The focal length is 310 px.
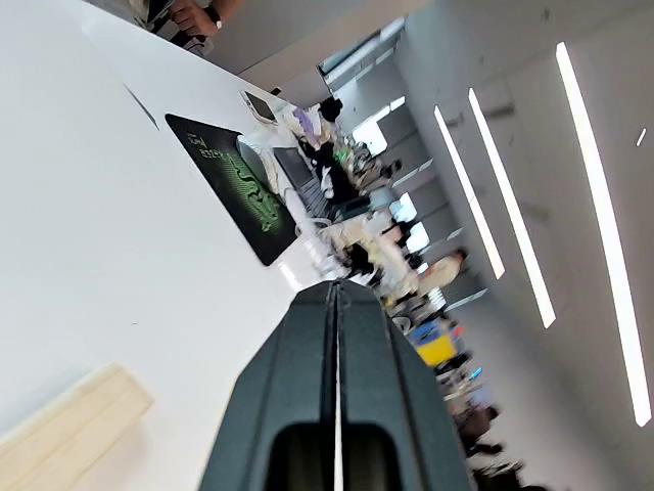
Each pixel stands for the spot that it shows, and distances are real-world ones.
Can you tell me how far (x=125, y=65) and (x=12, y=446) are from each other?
0.430 m

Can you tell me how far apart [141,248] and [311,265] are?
1.381ft

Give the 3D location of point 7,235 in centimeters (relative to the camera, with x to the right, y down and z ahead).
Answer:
(-18.4, -1.9, 17.3)

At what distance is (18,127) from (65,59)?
0.422 ft

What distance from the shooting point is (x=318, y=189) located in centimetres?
106.4

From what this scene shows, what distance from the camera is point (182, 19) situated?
3.034 ft

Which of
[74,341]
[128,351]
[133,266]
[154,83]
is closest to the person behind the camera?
[74,341]

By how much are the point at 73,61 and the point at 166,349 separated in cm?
29.5

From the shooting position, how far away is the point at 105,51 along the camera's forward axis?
0.355 meters

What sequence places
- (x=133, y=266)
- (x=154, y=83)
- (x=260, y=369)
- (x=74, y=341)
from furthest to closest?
1. (x=154, y=83)
2. (x=133, y=266)
3. (x=74, y=341)
4. (x=260, y=369)

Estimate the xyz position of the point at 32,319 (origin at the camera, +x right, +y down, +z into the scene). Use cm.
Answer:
(-16.2, 2.7, 16.5)

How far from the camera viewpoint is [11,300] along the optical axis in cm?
16.0

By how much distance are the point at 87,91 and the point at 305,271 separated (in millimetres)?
399

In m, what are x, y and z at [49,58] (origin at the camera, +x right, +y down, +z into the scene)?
(-0.251, -0.185, 0.268)

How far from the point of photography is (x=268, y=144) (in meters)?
0.807

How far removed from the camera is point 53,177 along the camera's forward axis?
8.55 inches

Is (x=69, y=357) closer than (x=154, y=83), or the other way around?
(x=69, y=357)

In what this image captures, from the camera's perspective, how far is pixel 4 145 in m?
0.195

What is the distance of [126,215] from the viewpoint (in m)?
0.261

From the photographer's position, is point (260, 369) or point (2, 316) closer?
point (260, 369)

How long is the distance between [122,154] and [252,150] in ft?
1.065

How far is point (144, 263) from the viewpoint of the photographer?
25.3 cm

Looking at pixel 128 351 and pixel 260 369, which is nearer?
pixel 260 369
